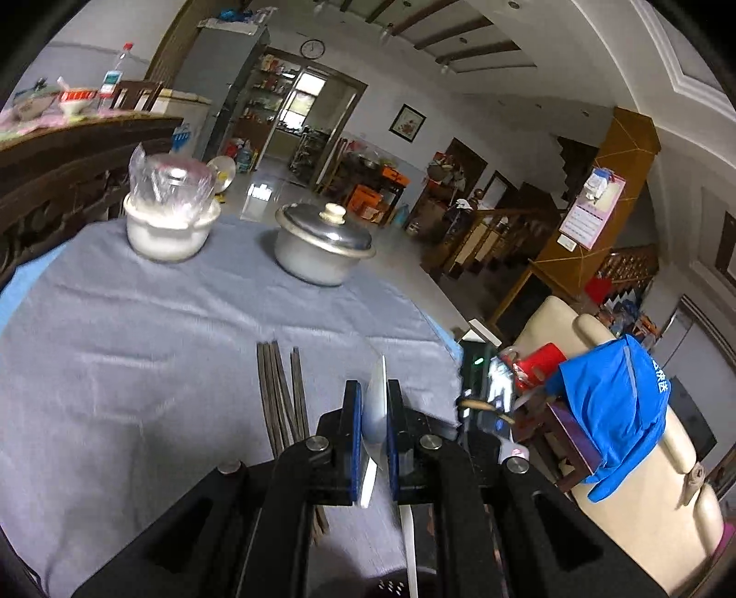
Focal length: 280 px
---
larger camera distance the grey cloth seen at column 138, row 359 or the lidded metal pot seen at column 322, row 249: lidded metal pot
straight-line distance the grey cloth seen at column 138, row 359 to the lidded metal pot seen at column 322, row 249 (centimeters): 35
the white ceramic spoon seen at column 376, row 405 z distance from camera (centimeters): 11
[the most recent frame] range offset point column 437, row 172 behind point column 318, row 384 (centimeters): 427
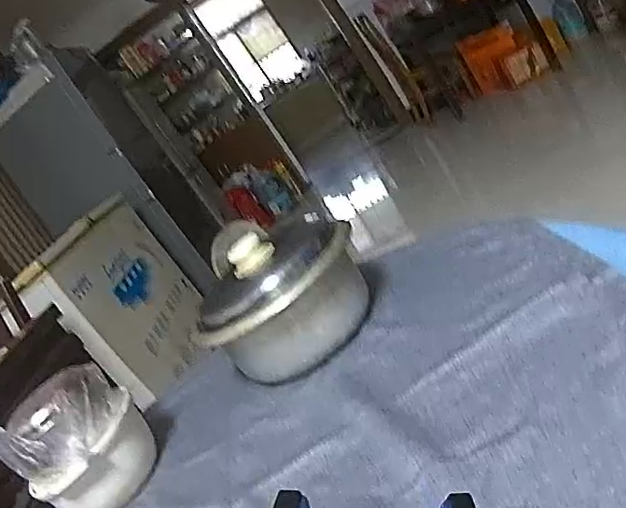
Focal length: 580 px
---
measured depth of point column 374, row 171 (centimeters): 391
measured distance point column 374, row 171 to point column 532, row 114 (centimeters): 120
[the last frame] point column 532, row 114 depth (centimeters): 309
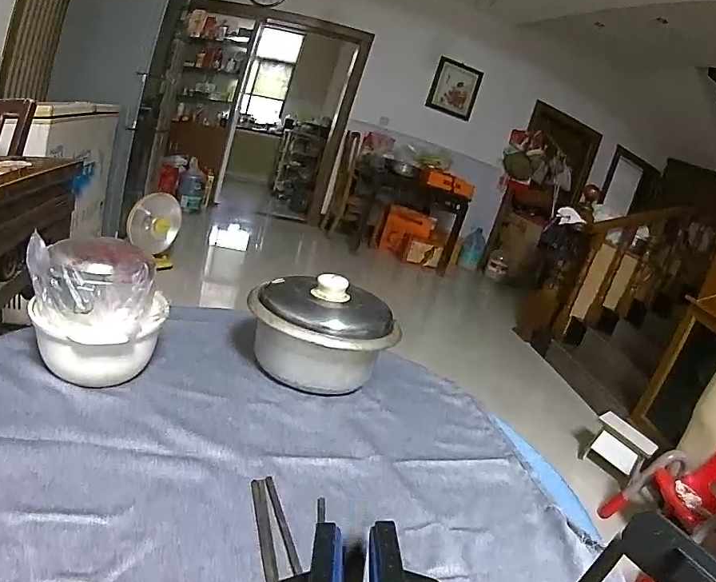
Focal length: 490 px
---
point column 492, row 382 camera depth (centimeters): 247
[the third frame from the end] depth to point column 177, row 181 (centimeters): 31
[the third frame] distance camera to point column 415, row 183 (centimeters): 424
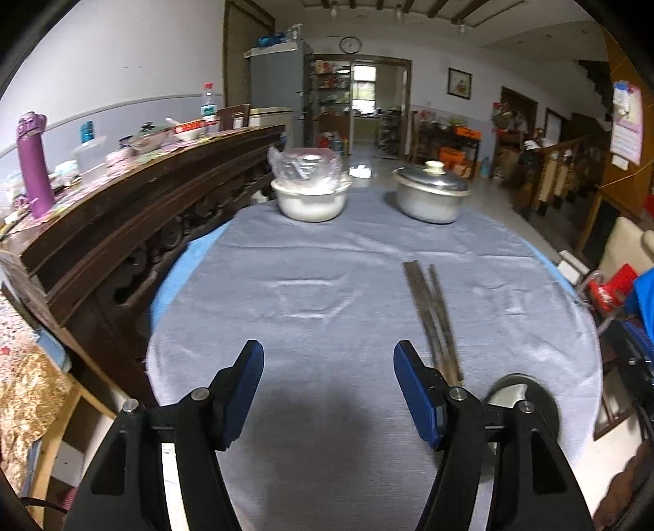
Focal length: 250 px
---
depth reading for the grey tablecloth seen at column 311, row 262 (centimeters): 43
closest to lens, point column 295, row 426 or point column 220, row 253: point column 295, row 426
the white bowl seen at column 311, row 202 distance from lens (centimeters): 51
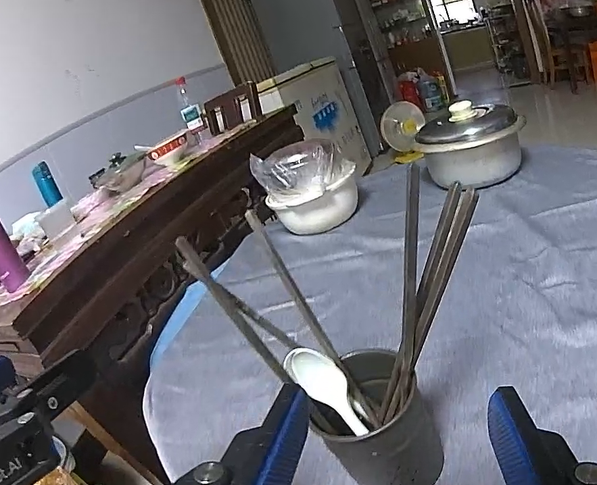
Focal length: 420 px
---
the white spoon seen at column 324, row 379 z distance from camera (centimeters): 27
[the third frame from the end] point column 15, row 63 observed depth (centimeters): 194
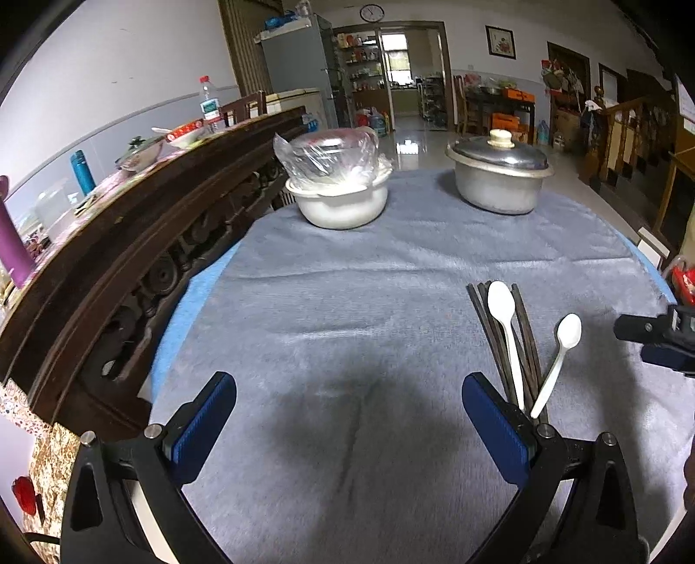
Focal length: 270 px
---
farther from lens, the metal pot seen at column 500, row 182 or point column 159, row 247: metal pot seen at column 500, row 182
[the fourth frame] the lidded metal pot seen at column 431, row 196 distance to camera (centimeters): 52
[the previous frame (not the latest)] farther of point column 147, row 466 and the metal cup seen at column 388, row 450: point column 147, row 466
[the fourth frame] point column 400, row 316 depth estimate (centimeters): 34
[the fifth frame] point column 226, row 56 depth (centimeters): 270
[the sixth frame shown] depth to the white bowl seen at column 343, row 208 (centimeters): 39
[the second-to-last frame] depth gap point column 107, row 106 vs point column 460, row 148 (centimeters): 117
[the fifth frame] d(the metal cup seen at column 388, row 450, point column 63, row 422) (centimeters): 160
